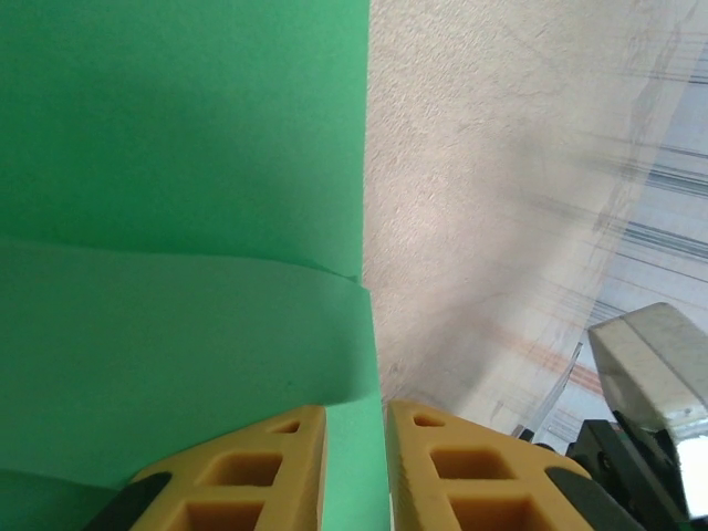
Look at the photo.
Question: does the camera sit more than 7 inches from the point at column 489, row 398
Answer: Yes

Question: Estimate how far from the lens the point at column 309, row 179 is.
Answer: The point at column 309, row 179 sits about 2.8 inches away.

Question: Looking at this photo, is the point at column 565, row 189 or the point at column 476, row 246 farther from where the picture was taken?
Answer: That's the point at column 565, row 189.

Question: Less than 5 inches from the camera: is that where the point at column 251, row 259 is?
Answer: Yes

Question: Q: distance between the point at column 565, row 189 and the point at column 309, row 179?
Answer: About 7.3 inches apart.

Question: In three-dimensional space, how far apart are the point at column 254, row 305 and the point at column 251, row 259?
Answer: Approximately 0.3 inches.

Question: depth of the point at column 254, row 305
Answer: The camera is 2.8 inches from the point at column 254, row 305.

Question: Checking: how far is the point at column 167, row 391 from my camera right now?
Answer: Depth: 2.5 inches.

